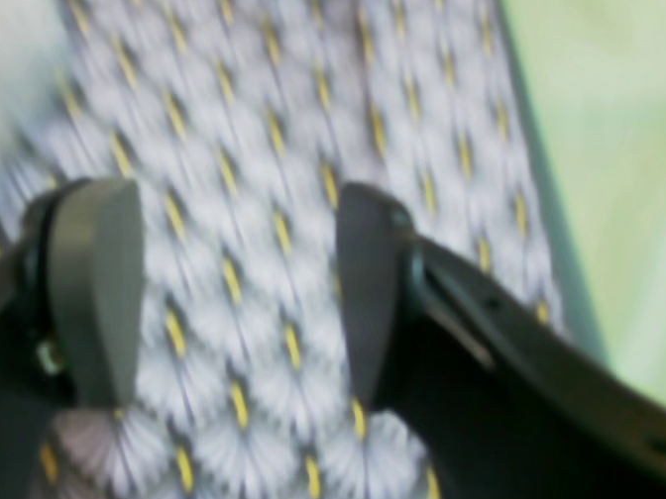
- the spot at pixel 562,125 or the spot at pixel 371,489 in front: the spot at pixel 371,489
- the spot at pixel 322,174 depth (from camera): 0.206 m
- lens-to-spot at pixel 502,428 distance: 0.072 m
- dist the spot at pixel 636,257 to the spot at pixel 16,290: 0.236 m
- deeper object, the spot at pixel 455,274 vs the spot at pixel 636,257: the spot at pixel 636,257
- lens-to-spot at pixel 16,290 distance: 0.076 m
- measured distance the spot at pixel 562,125 to the spot at pixel 371,489: 0.174 m
